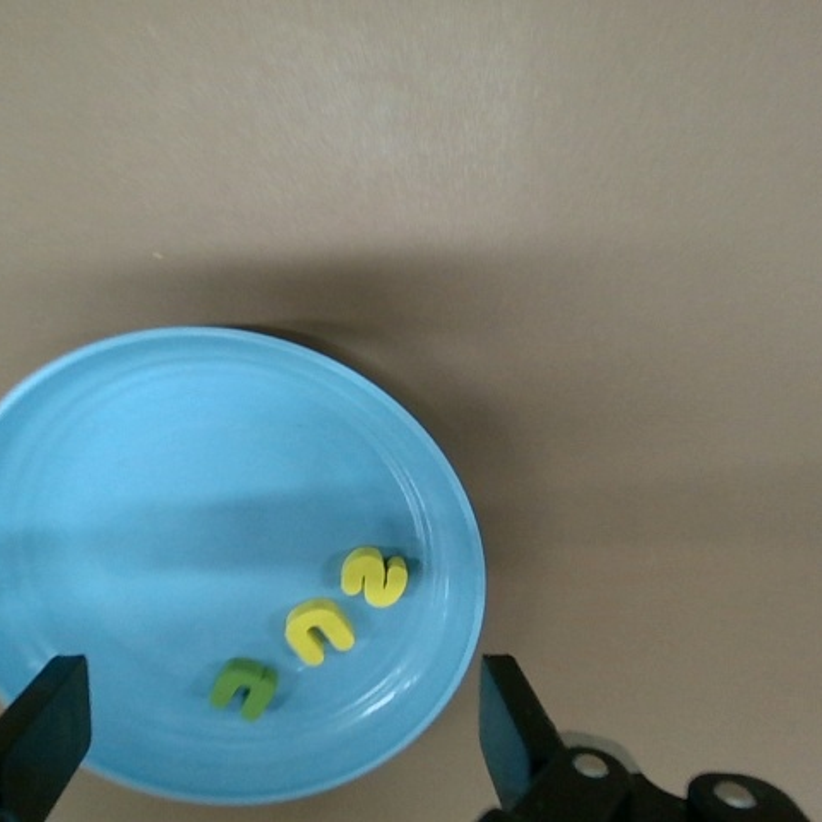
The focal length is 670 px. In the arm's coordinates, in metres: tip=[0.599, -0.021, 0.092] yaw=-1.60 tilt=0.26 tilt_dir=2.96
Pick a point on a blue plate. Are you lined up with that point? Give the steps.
Blue plate: pixel (173, 487)
Spot straight below the gripper: (310, 502)
Offset right in the image ≈ -0.052 m
Offset up in the image ≈ 0.006 m
Image right, in the arm's axes = (cos(yaw), sin(yaw)) = (cos(-1.60), sin(-1.60)) = (-0.029, -1.000)
Image up, in the arm's axes = (-sin(yaw), cos(yaw)) = (1.000, -0.029)
Move = offset right × image right + offset up × image up = -0.052 × (-0.029, -1.000) + 0.006 × (1.000, -0.029) = (0.008, 0.052) m
Target = tip + move = (0.599, -0.021) + (0.008, 0.052) = (0.607, 0.031) m
Length of the move = √(0.008² + 0.052²) = 0.053 m
Lined up (within 0.02 m)? 0.053 ≥ 0.02, so no
